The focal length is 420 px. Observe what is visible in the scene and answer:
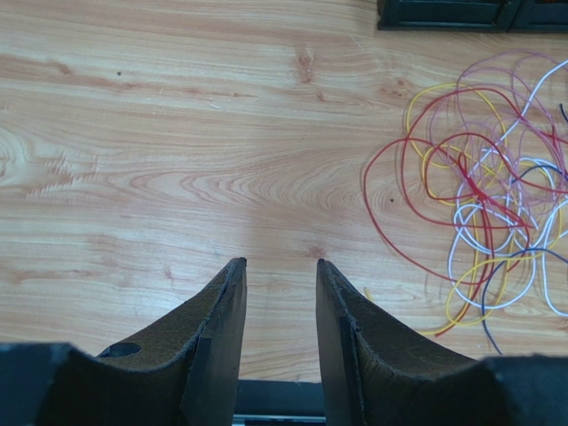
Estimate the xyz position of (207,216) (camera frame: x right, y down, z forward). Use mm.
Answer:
(-67, 3, 371)

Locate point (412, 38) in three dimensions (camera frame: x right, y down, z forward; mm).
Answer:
(122, -165, 400)

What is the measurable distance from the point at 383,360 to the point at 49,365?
0.049m

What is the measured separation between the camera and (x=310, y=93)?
38.6 centimetres

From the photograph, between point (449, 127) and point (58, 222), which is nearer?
point (58, 222)

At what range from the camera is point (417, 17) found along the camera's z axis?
0.374m

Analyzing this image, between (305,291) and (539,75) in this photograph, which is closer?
(305,291)

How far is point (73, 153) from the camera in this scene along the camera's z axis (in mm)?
360

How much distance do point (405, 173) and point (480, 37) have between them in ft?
0.508

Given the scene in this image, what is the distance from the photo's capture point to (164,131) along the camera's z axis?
0.370 metres

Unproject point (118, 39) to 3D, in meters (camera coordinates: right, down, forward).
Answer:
(-0.145, -0.152, 0.369)

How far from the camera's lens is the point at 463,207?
1.291 ft

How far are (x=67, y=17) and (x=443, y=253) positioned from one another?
15.65 inches

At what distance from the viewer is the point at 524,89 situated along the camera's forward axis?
1.349 ft

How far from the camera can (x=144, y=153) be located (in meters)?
0.367

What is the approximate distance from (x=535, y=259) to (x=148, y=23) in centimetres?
42.2

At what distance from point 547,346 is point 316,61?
350 millimetres

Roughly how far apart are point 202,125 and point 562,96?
353mm

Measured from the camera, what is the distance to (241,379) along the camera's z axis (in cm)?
37.0

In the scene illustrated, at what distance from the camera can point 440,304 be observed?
0.392 m

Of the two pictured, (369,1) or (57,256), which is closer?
(57,256)
